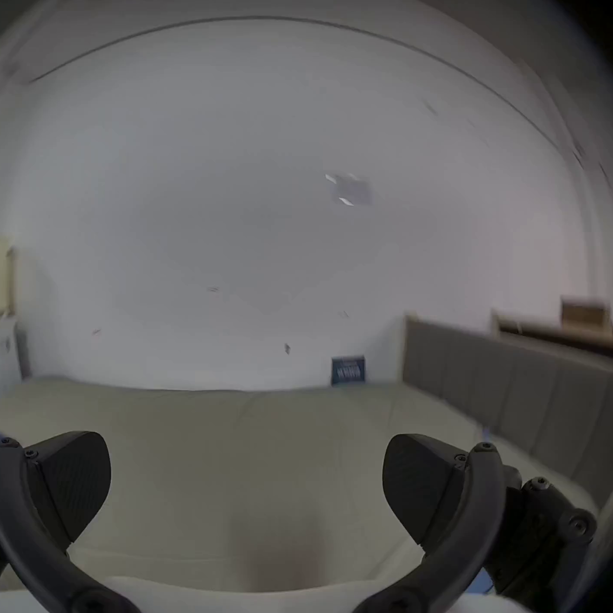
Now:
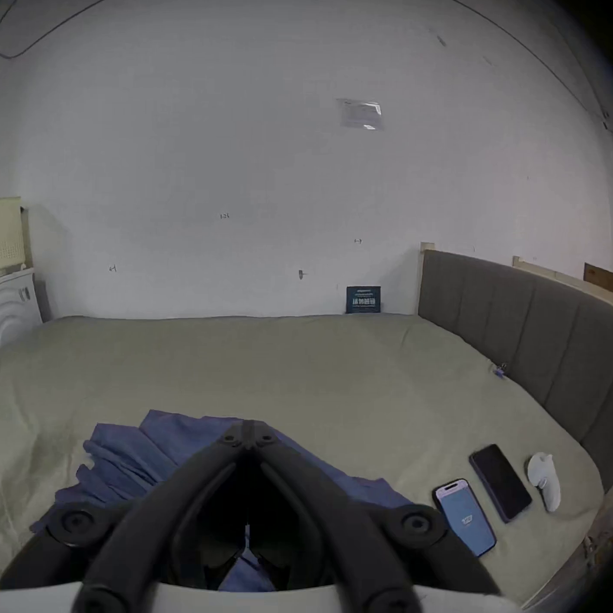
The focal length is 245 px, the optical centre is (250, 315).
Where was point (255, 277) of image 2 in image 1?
[243, 350]
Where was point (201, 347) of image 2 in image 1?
[199, 431]
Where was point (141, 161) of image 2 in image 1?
[119, 237]
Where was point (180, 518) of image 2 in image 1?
on the gripper
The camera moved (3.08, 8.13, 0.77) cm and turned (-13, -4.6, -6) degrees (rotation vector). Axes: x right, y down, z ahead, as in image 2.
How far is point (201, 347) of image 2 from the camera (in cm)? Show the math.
Same point in image 1: (199, 431)
Lens distortion: too large to triangulate
Depth ≈ 82.1 cm
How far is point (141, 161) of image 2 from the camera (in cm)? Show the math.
Same point in image 1: (119, 237)
Lens distortion: too large to triangulate
Depth ≈ 98.8 cm
